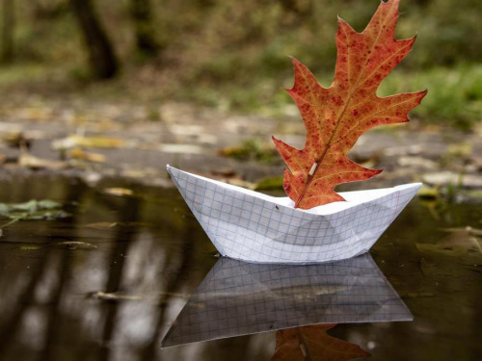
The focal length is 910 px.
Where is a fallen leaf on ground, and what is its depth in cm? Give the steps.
Pixel: (88, 142)
Opposite edges: (52, 142), (124, 142)
Size in the image = 124 − 52 = 72 px
Actual size ≈ 9.3 cm
Depth = focal length × actual size ÷ size in the image = 910 × 9.3 ÷ 72 = 117.5 cm
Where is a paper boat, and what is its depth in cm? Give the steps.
Pixel: (288, 223)
Opposite edges: (194, 214), (387, 225)
Size in the image = √((387 − 194)² + (225 − 214)²) = 193 px
Actual size ≈ 11.7 cm
Depth = focal length × actual size ÷ size in the image = 910 × 11.7 ÷ 193 = 55.2 cm
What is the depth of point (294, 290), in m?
0.514
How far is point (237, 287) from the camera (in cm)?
51.6
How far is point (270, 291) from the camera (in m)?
0.512
